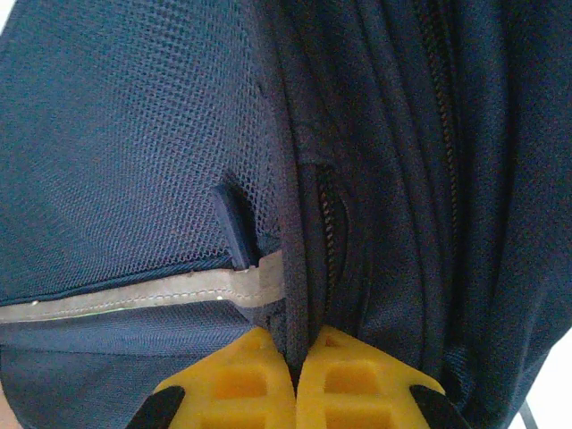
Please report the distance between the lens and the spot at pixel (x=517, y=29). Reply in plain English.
Measured from the camera, the spot at pixel (x=517, y=29) is 0.084 metres away.

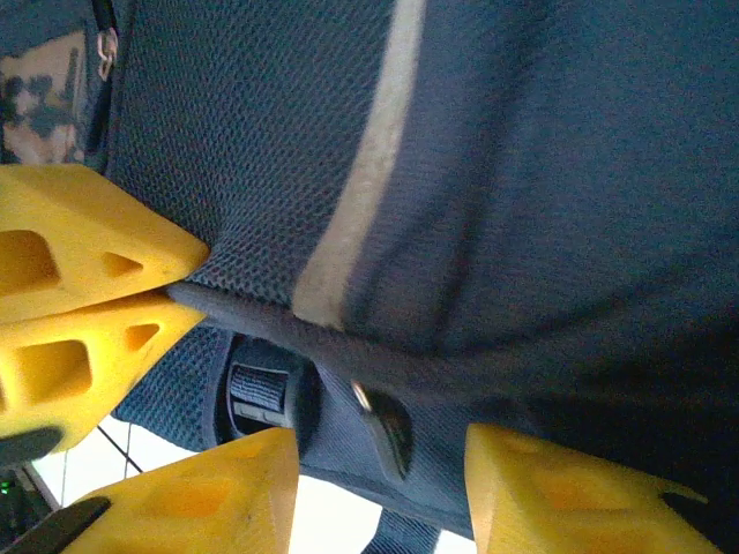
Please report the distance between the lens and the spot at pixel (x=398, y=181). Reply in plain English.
Measured from the camera, the spot at pixel (x=398, y=181) is 0.083 metres away.

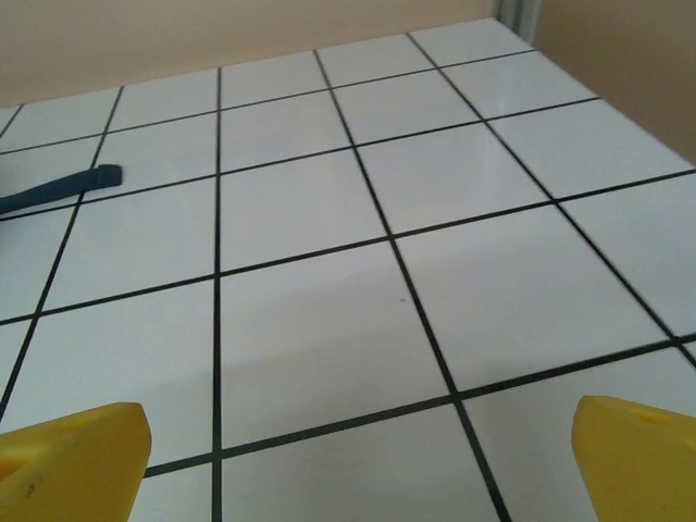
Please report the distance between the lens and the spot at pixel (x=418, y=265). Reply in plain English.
Measured from the camera, the spot at pixel (x=418, y=265) is 0.229 metres away.

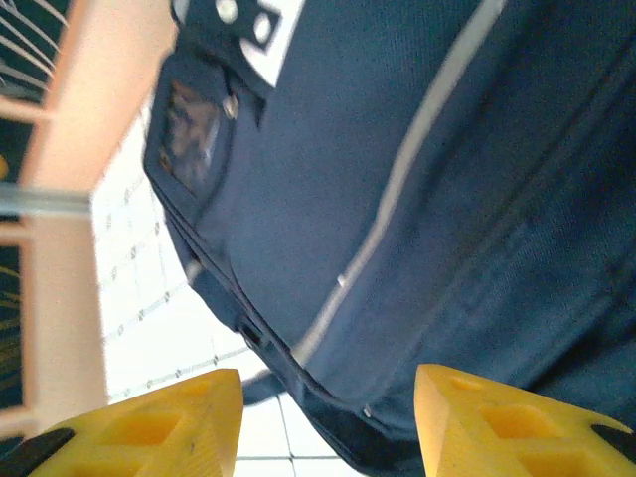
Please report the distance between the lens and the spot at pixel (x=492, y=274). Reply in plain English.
Measured from the camera, the spot at pixel (x=492, y=274) is 0.144 metres away.

